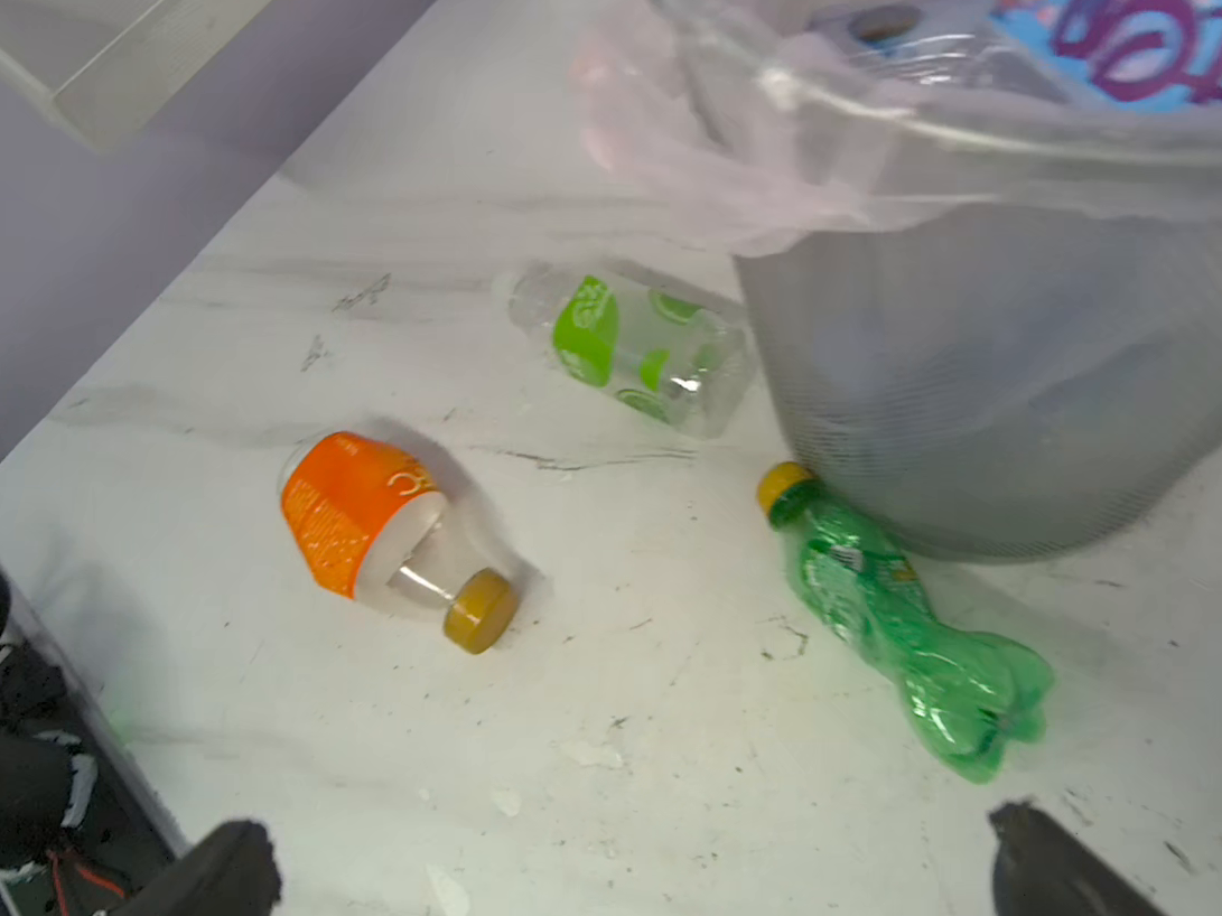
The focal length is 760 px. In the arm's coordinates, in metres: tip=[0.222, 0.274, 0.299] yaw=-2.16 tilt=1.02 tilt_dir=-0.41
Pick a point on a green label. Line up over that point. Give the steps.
Green label: at (585, 337)
Spot straight below the gripper: (784, 876)
Offset right in the picture ~ -0.077 m
Offset up in the picture ~ 0.242 m
Picture right, in the arm's axes = (cos(yaw), sin(yaw)) = (cos(-2.16), sin(-2.16)) = (-0.556, -0.831)
Picture up, in the arm's axes = (-sin(yaw), cos(yaw)) = (0.831, -0.556)
Move = offset right * picture right + offset up * picture up = -0.077 * (-0.556, -0.831) + 0.242 * (0.831, -0.556) = (0.244, -0.071) m
New position = tip + move = (0.222, 0.274) + (0.244, -0.071) = (0.466, 0.203) m
Length of the move = sqrt(0.244**2 + (-0.071)**2) = 0.254 m
Already lined up (within 0.02 m)? 0.254 >= 0.02, so no
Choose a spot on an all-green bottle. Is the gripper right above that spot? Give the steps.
All-green bottle: at (973, 682)
Spot straight below the gripper: (784, 876)
Offset right in the picture ~ 0.081 m
Offset up in the picture ~ 0.057 m
Picture right, in the arm's axes = (cos(yaw), sin(yaw)) = (cos(-2.16), sin(-2.16)) = (-0.556, -0.831)
Picture up, in the arm's axes = (-sin(yaw), cos(yaw)) = (0.831, -0.556)
Move = offset right * picture right + offset up * picture up = 0.081 * (-0.556, -0.831) + 0.057 * (0.831, -0.556) = (0.002, -0.099) m
New position = tip + move = (0.222, 0.274) + (0.002, -0.099) = (0.224, 0.175) m
Length of the move = sqrt(0.002**2 + (-0.099)**2) = 0.099 m
Lined up (within 0.02 m)? 0.099 >= 0.02, so no
